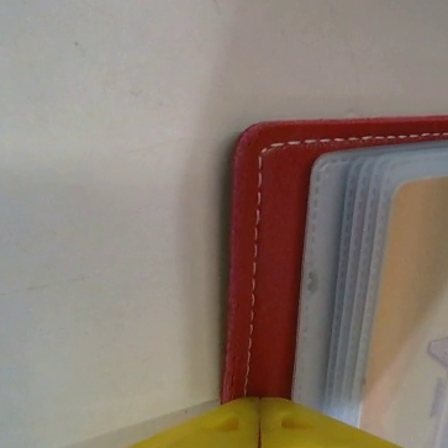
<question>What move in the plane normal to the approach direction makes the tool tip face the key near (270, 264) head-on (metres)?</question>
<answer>Can't see any key</answer>
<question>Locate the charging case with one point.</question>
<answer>Can't see any charging case</answer>
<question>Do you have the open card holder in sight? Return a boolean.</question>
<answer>True</answer>
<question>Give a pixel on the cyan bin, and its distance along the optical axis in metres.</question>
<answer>Cyan bin not found</answer>
